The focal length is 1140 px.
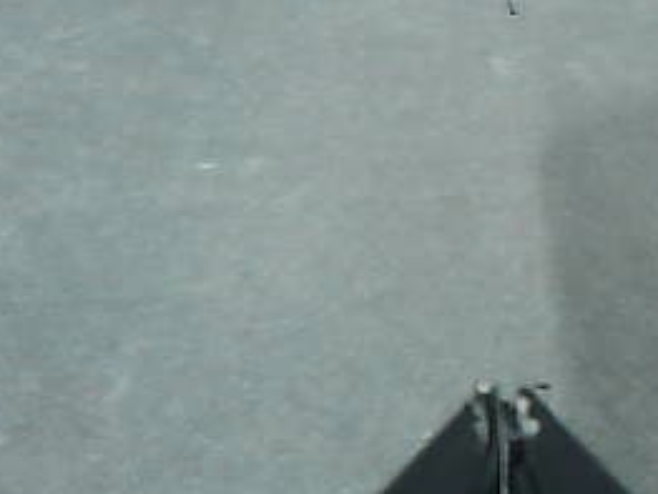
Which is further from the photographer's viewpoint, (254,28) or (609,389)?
(254,28)

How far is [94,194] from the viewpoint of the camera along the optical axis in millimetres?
409

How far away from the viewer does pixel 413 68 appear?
461 millimetres

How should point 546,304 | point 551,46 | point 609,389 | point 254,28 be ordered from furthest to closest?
point 254,28 > point 551,46 > point 546,304 > point 609,389

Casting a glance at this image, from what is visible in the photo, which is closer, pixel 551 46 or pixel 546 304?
pixel 546 304

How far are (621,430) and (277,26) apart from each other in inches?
10.93

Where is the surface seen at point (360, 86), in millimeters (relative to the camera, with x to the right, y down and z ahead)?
(12, -64, 454)

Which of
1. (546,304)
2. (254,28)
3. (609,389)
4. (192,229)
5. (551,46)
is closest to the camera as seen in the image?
(609,389)

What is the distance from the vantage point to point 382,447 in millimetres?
296

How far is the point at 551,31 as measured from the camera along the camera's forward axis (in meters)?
0.476

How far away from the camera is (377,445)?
296 mm

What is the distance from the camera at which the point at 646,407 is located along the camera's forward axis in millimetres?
293

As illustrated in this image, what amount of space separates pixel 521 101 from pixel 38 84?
19.5cm

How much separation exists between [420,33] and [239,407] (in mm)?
227

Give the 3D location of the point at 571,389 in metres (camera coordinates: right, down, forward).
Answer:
(0.065, 0.039, 0.302)

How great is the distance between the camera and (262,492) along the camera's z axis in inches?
11.37

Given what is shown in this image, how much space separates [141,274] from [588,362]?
14.3 centimetres

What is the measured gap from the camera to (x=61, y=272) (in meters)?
0.374

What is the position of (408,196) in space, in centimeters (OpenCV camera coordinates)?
(2.7, -1.7, 38.7)

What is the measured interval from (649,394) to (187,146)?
205 millimetres

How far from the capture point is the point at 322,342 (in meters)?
0.332

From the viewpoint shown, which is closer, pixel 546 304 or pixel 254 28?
pixel 546 304

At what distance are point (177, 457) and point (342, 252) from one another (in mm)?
92
